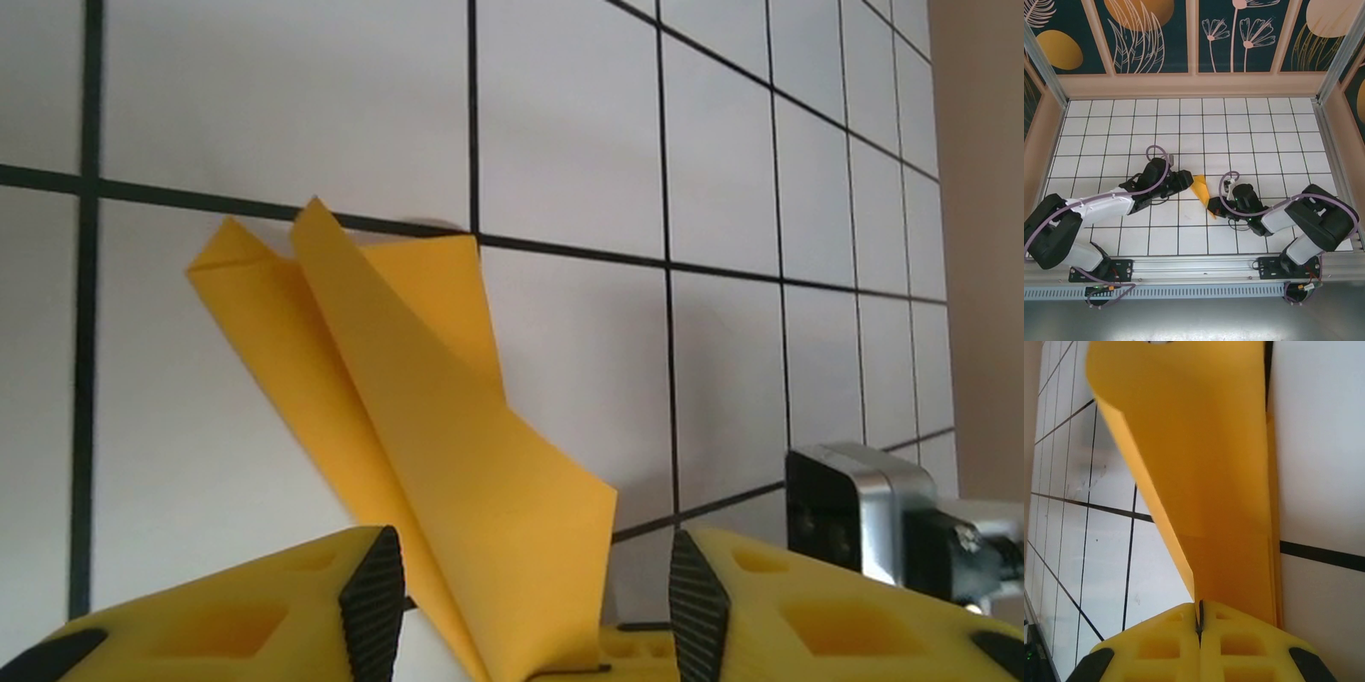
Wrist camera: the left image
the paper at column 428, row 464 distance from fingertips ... 7.1 cm
